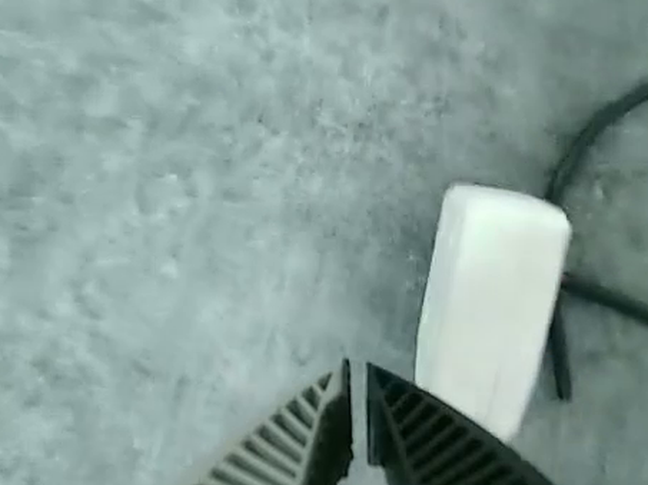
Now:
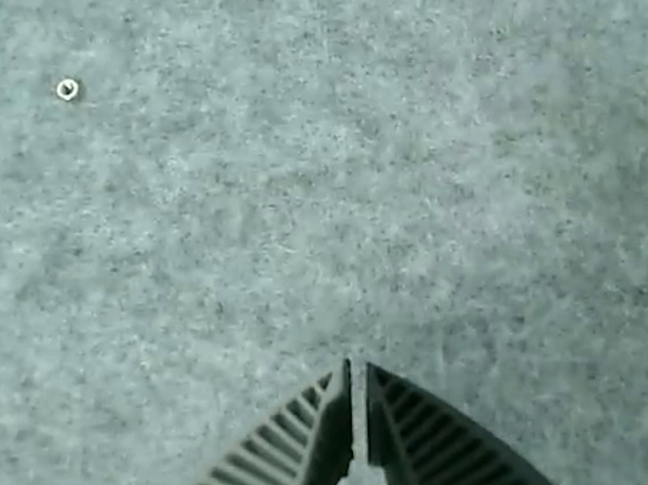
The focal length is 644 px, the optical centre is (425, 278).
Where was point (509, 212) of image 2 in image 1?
[213, 30]
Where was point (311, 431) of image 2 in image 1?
on the gripper
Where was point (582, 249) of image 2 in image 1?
[301, 73]
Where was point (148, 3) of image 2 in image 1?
out of view
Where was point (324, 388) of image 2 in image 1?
on the gripper
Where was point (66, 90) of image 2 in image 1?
out of view
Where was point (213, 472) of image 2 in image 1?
on the gripper
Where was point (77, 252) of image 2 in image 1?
out of view
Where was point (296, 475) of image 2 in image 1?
on the gripper
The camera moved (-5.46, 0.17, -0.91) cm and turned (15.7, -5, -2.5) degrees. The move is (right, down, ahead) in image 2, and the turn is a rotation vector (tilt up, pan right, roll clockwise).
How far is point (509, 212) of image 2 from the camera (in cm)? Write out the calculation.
In image 1: (213, 30)
Lens distortion: small
With the camera's turn undone = (213, 30) rotated by (-15.7, 5, 2.5) degrees = (292, 214)
Shift in x = 292 - 509 = -217 px
Pixels from centre = 292 - 425 = -133 px
Depth = (focal length * move right - pixels from centre * move ahead) / shift = (644 * (-5.46) - (-133) * (-0.91)) / (-217) = (-3516.24 - 121.03) / (-217) = -3637.27 / (-217) = 16.8 cm
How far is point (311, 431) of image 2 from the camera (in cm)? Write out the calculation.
In image 1: it moves with the camera, so can't triangulate
Depth by eye ~ 10.5 cm
